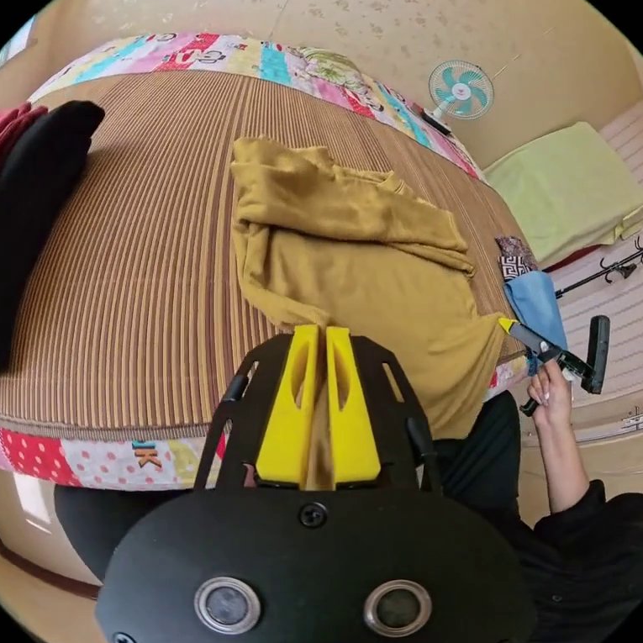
Q1. Between point (383, 220) and the striped bed mat located at (143, 255), how far is it? No need to be exact. Don't use digits. (Use "none" if it's out of view.)
A1. three hundred eighty-three millimetres

Q2. Checking: how far is point (185, 382) from my camera right now? No need to be exact. Don't use digits.
A2. two hundred twelve millimetres

Q3. Estimate depth: the yellow long sleeve shirt located at (362, 272). No need to be exact. Don't use digits. (Use "none" if it's out of view.)
A3. three hundred sixty-three millimetres

